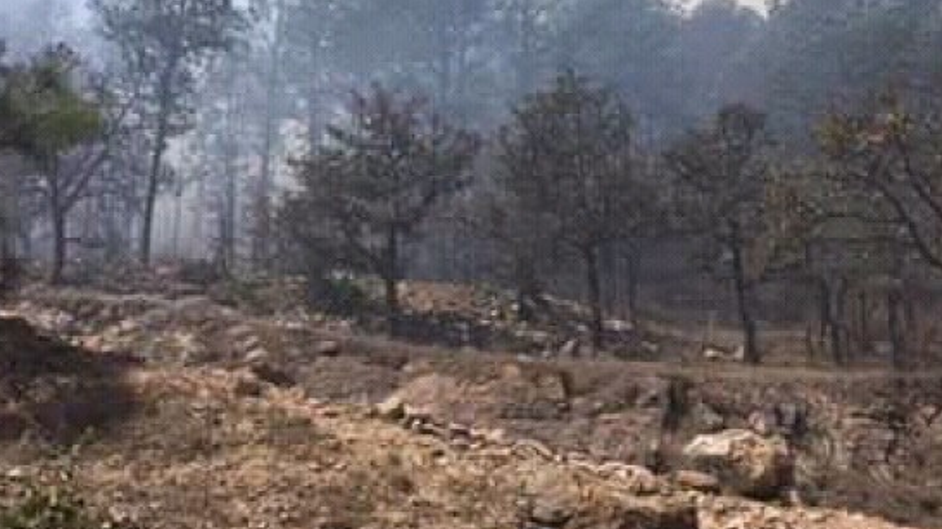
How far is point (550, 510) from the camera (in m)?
9.797
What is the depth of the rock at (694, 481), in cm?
1138.7
